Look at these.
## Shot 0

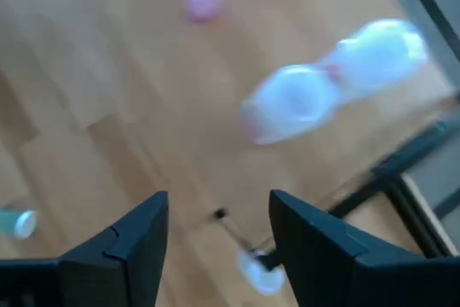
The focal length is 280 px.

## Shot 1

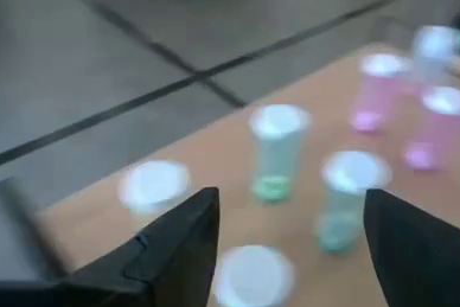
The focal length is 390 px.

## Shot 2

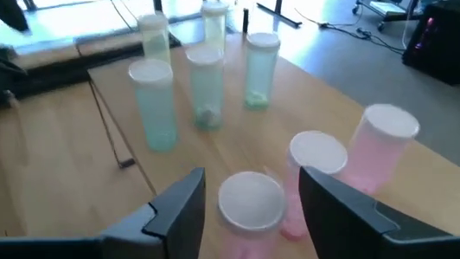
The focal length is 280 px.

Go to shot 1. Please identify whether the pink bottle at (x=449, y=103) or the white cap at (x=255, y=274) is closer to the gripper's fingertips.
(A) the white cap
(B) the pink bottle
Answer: A
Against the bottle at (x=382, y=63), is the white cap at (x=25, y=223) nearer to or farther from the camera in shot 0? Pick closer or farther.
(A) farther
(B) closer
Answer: A
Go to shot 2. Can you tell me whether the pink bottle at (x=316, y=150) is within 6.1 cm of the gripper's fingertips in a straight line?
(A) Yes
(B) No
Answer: A
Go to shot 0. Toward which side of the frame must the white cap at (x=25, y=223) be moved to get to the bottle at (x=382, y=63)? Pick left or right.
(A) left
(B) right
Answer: B
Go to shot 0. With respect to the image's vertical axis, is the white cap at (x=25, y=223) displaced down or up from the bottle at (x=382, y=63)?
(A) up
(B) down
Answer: B
